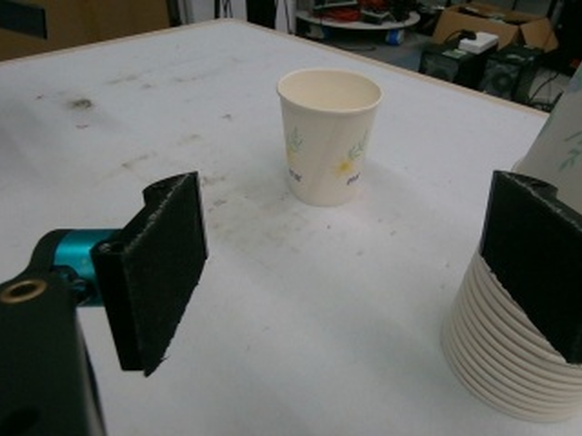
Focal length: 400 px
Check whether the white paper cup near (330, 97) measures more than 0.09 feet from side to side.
yes
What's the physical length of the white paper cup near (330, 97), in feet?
0.3 feet
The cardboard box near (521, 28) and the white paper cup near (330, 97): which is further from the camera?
the cardboard box
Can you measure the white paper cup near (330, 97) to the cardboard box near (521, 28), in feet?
8.1 feet
